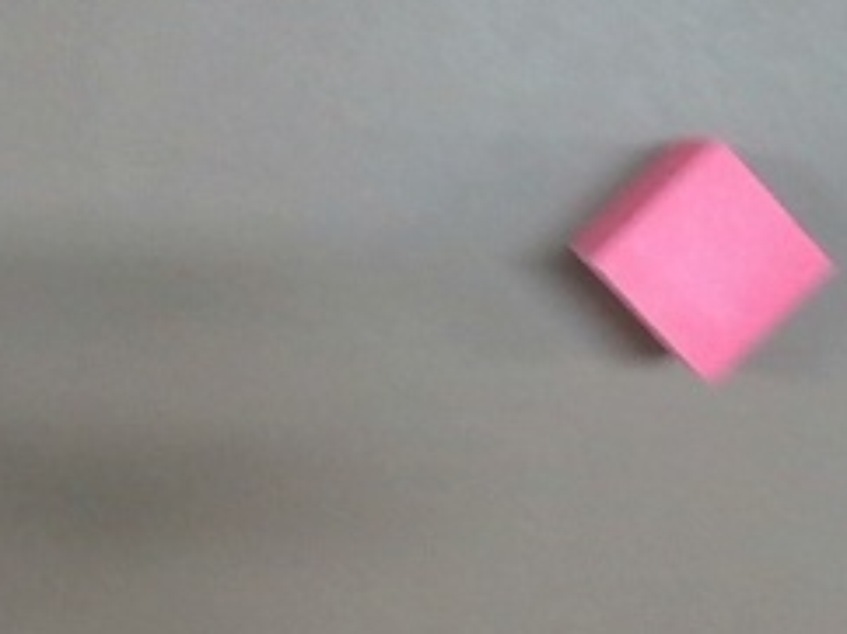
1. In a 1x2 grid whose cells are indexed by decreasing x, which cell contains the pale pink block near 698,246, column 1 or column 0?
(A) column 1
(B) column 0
B
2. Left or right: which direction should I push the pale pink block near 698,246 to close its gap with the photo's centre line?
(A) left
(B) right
A
